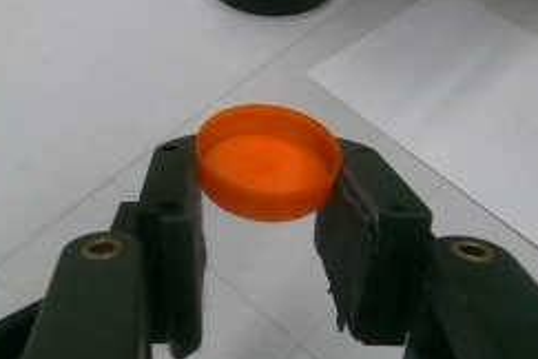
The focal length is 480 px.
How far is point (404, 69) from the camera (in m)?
0.216
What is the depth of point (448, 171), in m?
0.186
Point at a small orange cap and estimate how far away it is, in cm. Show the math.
Location: (269, 162)
Edges: (198, 162), (342, 162)
Apparent size = 342 - 198 = 144 px
Real size: about 3.1 cm
Distance = focal length * real size / apparent size = 480 * 3.1 / 144 = 10.3 cm
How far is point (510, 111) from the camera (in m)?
0.203
